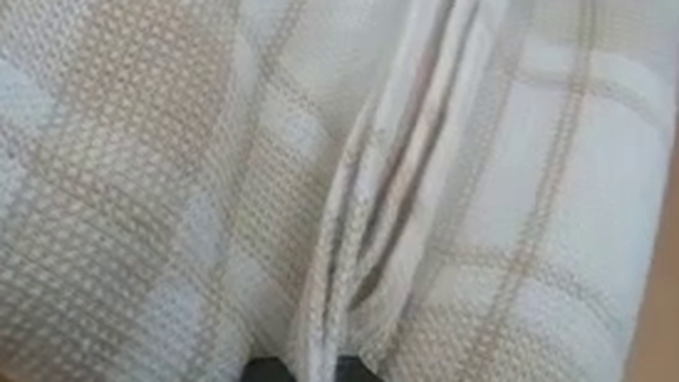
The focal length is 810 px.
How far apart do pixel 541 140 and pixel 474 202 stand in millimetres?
17

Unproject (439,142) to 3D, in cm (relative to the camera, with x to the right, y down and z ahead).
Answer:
(1.4, -0.7, 12.3)

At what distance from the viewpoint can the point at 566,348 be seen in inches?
4.43

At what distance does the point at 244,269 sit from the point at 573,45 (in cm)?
7.4

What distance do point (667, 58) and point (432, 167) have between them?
2.15 inches

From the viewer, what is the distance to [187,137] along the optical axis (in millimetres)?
94

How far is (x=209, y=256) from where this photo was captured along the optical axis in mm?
94

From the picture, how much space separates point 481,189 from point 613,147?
0.97 inches

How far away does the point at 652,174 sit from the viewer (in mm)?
136

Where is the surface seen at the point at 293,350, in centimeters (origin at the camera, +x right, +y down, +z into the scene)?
(-0.6, 2.0, 9.9)

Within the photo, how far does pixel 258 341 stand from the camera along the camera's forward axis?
98 mm

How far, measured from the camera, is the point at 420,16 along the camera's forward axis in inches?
5.10

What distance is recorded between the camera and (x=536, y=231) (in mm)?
120

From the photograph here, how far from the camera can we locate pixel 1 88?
8.2 cm

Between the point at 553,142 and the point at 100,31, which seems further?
the point at 553,142

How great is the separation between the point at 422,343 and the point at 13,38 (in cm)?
6.4

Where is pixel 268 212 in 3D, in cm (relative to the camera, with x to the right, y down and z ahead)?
(-0.9, 0.3, 10.5)

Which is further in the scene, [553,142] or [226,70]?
[553,142]

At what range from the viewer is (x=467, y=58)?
0.430 ft
